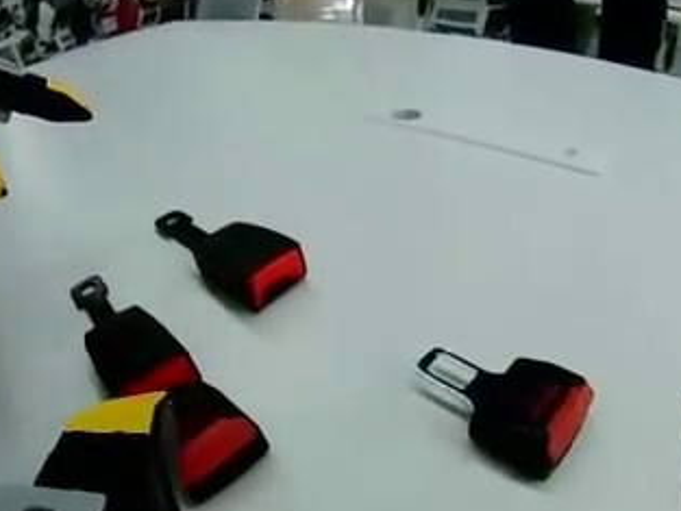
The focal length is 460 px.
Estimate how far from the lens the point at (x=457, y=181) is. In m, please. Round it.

Its depth is about 0.45 meters.

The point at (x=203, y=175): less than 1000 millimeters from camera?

yes

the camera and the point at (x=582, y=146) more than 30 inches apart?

no

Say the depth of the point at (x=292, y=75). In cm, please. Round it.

85 centimeters.

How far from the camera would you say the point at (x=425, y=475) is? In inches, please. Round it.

Somewhere near 8 inches.

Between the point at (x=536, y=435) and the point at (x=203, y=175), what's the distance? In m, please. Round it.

The distance is about 0.43 meters.

